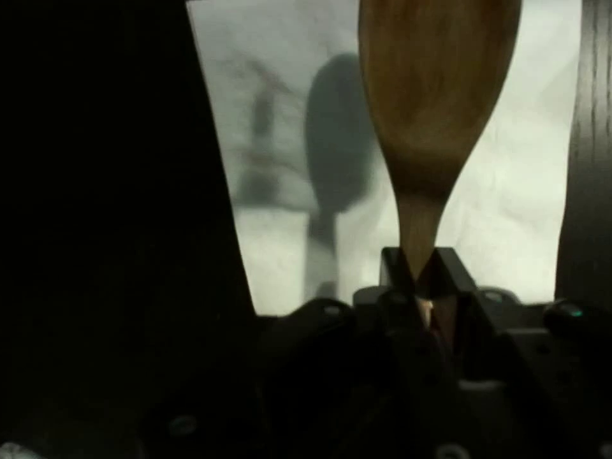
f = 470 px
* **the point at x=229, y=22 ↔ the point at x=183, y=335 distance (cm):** 17.2
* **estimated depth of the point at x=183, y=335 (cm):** 27.8
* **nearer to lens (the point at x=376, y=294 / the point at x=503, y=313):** point at x=503, y=313
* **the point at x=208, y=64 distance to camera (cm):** 21.9
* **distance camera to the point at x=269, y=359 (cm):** 10.1
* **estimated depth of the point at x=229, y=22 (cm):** 21.1
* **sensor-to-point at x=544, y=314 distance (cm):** 11.9
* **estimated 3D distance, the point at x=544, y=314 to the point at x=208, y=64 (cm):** 17.6
